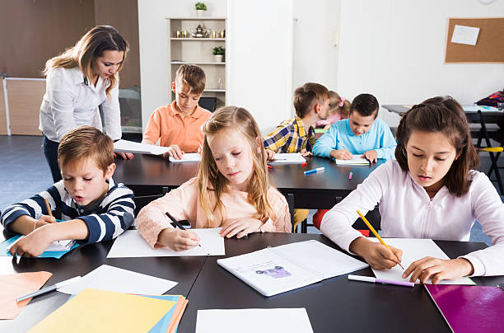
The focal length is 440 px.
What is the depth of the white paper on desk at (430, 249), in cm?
113.9
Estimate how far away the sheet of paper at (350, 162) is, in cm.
237.9
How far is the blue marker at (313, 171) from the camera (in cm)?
216.6
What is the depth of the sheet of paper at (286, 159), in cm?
247.3
